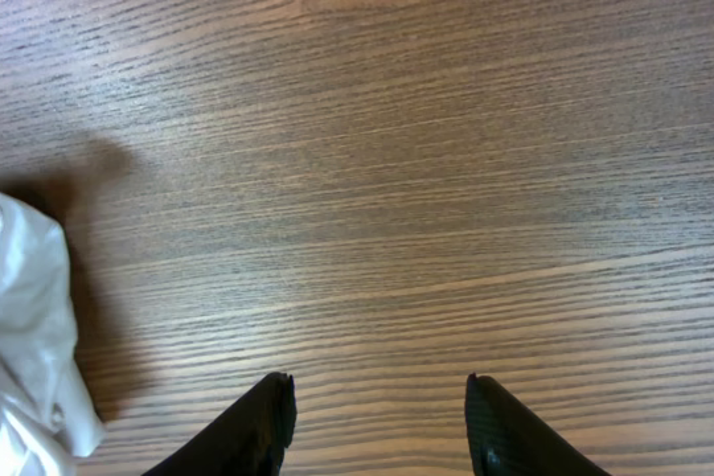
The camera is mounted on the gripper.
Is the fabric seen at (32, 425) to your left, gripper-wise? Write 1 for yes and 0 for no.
1

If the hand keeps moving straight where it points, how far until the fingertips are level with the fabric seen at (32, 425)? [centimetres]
8.8 centimetres

